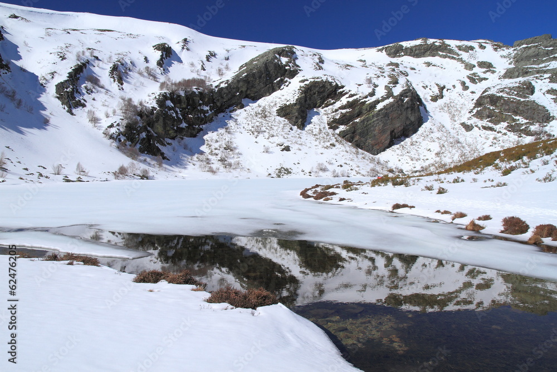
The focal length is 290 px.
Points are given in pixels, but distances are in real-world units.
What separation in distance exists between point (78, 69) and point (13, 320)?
211 feet

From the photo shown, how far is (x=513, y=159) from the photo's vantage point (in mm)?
18891

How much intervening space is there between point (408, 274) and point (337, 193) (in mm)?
17069

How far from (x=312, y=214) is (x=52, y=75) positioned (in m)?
58.0

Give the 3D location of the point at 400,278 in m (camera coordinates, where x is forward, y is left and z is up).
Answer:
(6.66, -2.83, -2.14)

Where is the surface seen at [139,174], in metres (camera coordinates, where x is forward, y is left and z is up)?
(40.88, 19.74, 1.66)

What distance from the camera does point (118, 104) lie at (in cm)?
5266

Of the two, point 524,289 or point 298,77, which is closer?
point 524,289

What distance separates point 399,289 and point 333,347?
273 centimetres

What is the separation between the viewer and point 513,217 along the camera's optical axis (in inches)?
430

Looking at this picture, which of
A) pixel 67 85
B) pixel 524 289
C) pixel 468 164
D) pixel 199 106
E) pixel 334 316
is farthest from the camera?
pixel 199 106

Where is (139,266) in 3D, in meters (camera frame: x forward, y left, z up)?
(7.40, 3.57, -2.08)

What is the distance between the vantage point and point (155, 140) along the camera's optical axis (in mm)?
51438

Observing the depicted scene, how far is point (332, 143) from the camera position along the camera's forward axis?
63781 mm

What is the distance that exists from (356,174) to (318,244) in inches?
1894

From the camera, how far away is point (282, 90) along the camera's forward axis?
73.3 metres

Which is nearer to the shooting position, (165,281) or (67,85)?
(165,281)

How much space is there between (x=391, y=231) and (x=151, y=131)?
2004 inches

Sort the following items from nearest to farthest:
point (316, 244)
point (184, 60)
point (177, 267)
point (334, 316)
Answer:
point (334, 316), point (177, 267), point (316, 244), point (184, 60)

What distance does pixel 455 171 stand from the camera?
74.5 feet

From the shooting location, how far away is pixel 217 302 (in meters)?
5.06

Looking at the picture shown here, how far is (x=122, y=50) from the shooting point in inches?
2667

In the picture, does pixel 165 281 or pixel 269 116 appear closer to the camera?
pixel 165 281
